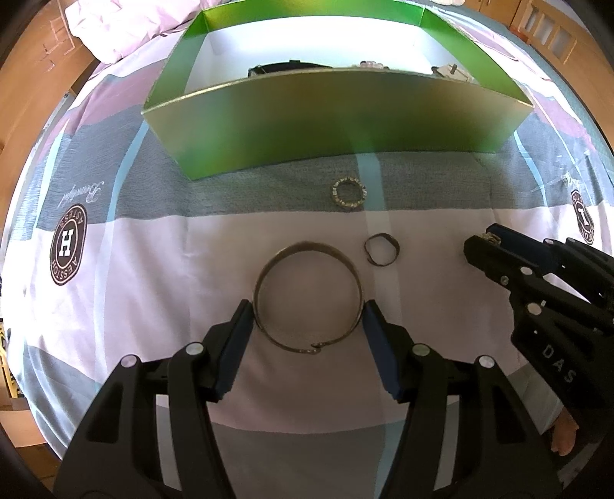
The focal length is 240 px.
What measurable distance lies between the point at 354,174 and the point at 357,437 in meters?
0.163

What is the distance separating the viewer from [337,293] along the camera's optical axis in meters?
0.127

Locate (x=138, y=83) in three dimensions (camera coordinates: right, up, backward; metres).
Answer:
(-0.228, 0.217, -0.201)

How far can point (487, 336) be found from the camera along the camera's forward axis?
11.5 cm

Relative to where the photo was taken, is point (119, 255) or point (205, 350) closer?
point (205, 350)

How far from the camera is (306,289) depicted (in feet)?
0.418

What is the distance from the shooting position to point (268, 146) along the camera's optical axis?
13.2 cm

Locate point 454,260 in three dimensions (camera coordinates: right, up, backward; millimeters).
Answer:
(95, -11, -131)

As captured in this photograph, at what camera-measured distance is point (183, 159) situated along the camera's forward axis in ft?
0.407

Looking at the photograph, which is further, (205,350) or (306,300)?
(306,300)

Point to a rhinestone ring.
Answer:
(348, 194)

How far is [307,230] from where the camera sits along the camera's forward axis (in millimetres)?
137

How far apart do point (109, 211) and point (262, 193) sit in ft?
0.445

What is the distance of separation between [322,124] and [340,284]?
9.0cm

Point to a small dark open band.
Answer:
(380, 250)

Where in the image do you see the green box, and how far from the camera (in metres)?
(338, 114), 0.115 metres

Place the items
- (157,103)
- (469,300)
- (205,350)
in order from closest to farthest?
(205,350) → (157,103) → (469,300)

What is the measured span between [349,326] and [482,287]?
9.6 cm

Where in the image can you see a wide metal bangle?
(307, 248)

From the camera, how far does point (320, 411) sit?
0.105 metres

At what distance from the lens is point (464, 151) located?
0.155 meters
